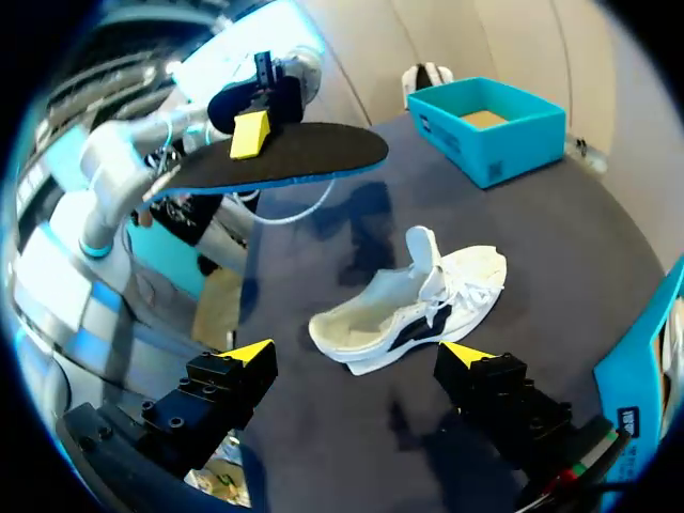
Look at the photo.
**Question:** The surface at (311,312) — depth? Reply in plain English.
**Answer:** The camera depth at the surface at (311,312) is 42.2 centimetres.

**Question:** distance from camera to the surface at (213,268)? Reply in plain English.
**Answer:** The camera is separated from the surface at (213,268) by 225.6 centimetres.

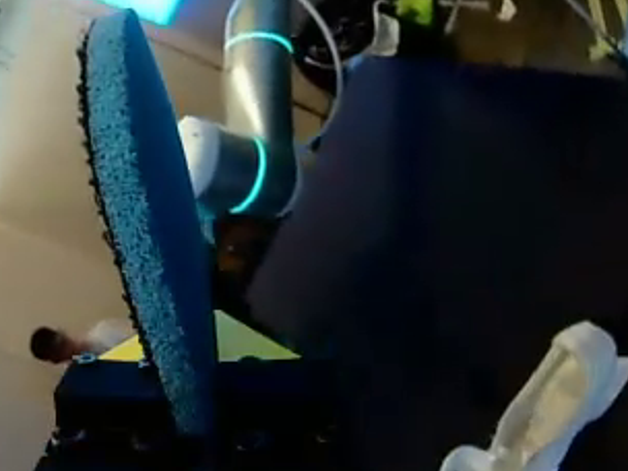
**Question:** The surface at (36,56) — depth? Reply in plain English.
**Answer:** The camera depth at the surface at (36,56) is 183.3 centimetres.

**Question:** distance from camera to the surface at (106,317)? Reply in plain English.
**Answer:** The camera is separated from the surface at (106,317) by 255.4 centimetres.

